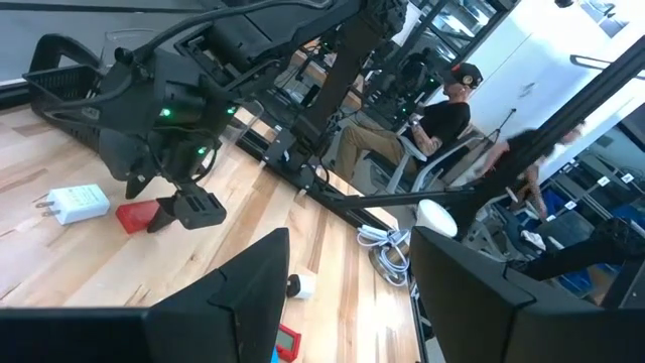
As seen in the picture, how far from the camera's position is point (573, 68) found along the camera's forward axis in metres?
3.803

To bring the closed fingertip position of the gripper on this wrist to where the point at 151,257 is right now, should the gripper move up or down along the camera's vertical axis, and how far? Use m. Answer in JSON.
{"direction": "down", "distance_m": 0.070}

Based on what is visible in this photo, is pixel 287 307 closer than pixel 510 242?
Yes

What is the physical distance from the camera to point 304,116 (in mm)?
665

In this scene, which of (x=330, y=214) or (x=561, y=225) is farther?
(x=561, y=225)

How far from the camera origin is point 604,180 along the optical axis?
4.208 meters

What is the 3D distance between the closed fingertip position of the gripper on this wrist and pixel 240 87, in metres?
0.257

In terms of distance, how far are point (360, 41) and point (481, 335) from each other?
0.512 m

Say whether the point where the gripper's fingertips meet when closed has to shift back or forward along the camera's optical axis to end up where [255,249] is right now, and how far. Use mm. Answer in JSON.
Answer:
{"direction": "back", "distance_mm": 24}

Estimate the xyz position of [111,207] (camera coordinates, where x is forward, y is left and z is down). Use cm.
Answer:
(41.0, 27.0, 2.9)

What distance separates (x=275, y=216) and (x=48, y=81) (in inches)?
15.20

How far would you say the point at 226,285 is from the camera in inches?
2.59

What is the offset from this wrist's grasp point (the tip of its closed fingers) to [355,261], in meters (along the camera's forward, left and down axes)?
(0.560, -0.052, 0.139)

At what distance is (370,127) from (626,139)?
12.669 ft

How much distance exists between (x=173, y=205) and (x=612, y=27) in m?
5.095

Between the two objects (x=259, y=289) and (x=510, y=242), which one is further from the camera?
(x=510, y=242)

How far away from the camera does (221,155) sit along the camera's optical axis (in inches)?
25.16

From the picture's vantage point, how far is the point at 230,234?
506 mm

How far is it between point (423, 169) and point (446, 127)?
33.3cm

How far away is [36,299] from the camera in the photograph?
295 millimetres

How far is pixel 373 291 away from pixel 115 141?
0.498m

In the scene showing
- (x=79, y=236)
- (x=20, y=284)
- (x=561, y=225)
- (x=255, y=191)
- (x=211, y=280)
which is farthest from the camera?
(x=561, y=225)

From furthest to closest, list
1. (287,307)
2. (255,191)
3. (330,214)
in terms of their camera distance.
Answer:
(330,214) → (255,191) → (287,307)

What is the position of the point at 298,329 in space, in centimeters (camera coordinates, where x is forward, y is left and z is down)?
(45.6, 3.6, 20.3)

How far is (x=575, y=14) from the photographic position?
365.3cm

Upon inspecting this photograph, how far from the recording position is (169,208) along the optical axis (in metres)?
0.381

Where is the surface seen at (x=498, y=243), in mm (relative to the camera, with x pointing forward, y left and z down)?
(3980, -2129, 723)
